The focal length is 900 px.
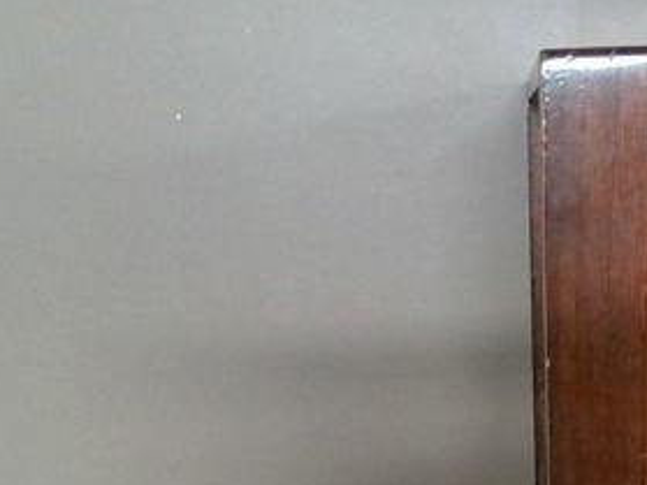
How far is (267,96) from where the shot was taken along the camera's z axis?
546 millimetres

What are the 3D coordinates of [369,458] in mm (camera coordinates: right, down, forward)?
(29, 136, 561)

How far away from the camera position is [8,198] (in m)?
0.581

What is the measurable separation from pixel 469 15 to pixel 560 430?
0.275 meters

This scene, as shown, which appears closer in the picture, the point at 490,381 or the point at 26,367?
the point at 490,381

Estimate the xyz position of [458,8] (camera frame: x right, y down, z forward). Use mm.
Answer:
(77, -131, 521)

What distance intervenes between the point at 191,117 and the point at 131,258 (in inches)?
3.65

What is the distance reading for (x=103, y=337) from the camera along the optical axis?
0.582 meters

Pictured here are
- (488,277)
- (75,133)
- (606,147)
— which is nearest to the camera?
(606,147)

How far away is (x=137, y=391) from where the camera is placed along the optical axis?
0.583 meters

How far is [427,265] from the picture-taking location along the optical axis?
54.0 centimetres

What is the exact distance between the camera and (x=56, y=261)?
581 mm

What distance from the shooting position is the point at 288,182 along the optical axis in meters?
0.550

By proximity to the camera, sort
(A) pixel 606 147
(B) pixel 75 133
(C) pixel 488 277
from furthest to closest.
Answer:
(B) pixel 75 133, (C) pixel 488 277, (A) pixel 606 147

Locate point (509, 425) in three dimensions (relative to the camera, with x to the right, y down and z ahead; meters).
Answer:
(0.114, 0.113, 0.542)

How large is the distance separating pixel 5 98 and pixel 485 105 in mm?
278

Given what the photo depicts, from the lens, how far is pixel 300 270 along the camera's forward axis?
1.820ft

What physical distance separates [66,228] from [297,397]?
0.170 meters

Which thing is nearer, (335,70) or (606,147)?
(606,147)

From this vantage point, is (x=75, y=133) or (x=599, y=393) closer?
(x=599, y=393)

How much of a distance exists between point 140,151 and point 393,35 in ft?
0.534

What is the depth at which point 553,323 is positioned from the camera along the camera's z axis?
32.6 cm

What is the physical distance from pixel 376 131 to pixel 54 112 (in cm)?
18.8
